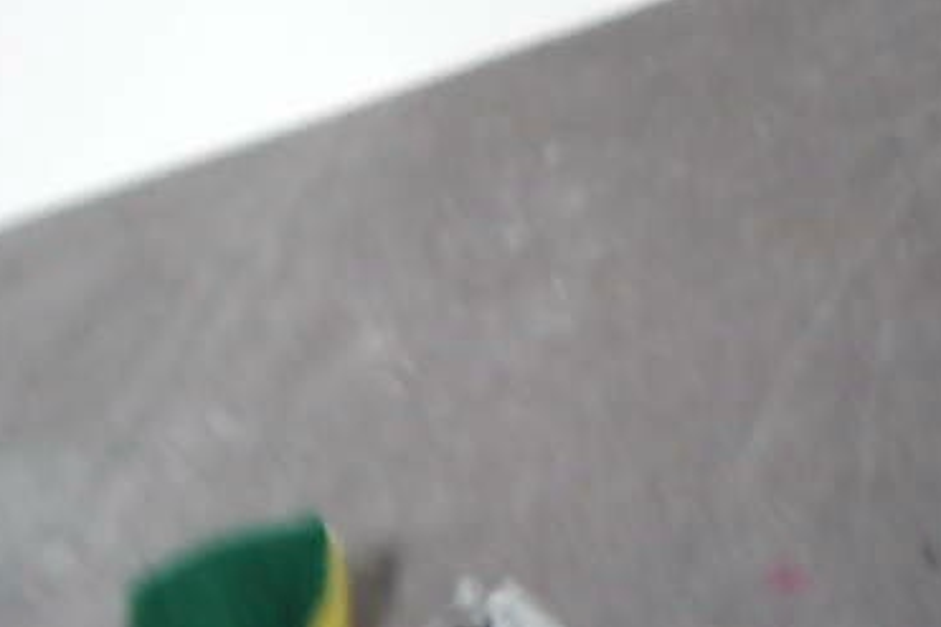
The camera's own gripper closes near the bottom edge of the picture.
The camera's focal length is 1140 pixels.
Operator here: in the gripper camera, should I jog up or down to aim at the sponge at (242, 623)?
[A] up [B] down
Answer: B
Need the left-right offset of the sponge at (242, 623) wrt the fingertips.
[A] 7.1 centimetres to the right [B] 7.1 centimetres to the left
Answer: B
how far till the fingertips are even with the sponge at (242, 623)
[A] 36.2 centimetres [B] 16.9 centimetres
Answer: B
